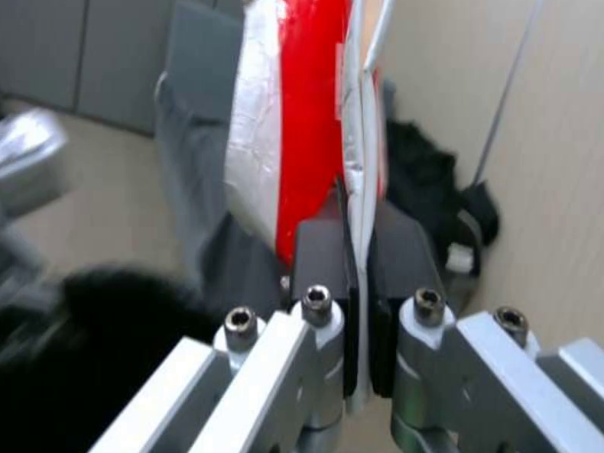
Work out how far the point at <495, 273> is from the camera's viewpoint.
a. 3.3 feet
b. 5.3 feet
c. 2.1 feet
a. 3.3 feet

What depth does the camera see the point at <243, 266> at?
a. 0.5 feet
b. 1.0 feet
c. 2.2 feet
c. 2.2 feet

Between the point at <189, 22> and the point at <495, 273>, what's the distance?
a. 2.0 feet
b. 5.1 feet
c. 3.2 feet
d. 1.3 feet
b. 5.1 feet

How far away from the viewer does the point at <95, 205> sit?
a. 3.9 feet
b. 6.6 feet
a. 3.9 feet

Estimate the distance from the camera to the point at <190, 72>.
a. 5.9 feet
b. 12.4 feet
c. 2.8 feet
a. 5.9 feet

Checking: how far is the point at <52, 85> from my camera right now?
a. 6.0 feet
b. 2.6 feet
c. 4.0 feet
a. 6.0 feet

